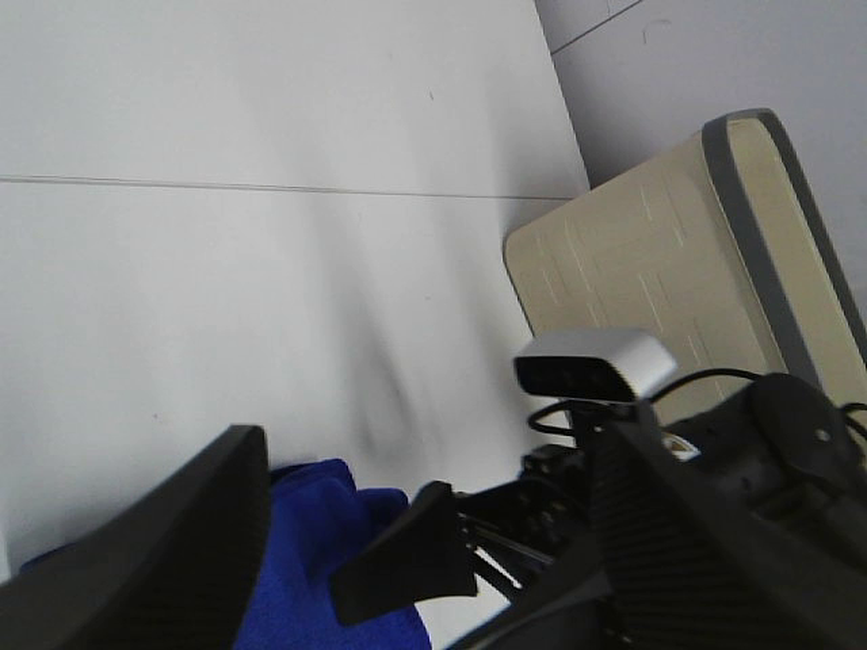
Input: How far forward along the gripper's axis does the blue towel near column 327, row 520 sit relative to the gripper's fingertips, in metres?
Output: 0.18 m or so.
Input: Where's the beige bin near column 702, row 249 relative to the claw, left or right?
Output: Right, that's it.
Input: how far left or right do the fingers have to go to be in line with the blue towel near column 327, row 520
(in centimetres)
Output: Should be 5 cm left.
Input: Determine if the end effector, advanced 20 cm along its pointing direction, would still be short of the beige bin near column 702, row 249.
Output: yes
